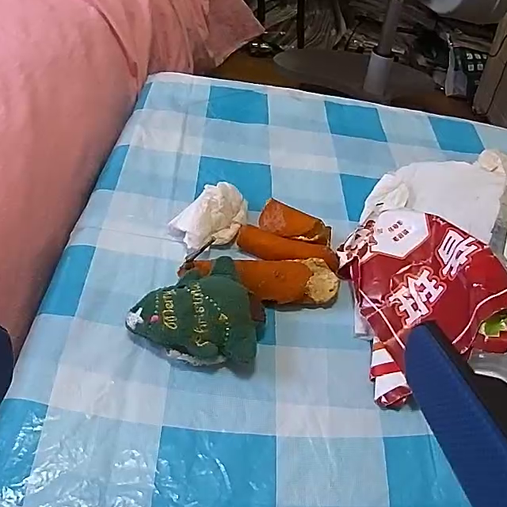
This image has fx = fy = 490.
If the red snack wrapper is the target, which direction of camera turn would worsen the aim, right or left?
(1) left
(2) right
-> 1
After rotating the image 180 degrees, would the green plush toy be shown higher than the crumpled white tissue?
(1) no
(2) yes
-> 2
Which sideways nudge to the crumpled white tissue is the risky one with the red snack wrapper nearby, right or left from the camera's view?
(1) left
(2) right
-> 2
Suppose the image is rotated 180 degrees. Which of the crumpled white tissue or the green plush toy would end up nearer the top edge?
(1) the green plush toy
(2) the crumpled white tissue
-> 1
